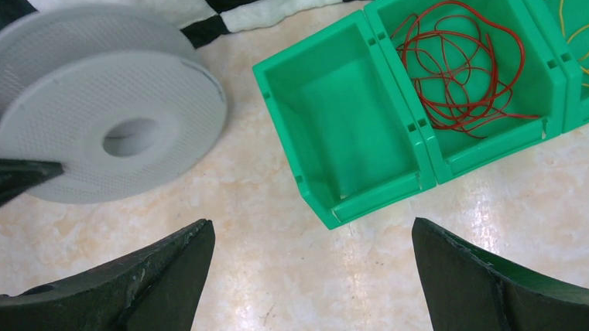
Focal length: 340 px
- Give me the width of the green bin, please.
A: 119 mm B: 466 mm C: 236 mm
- A
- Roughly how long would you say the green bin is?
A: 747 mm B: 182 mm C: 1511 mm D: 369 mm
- B
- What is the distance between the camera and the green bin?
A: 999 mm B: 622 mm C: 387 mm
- C
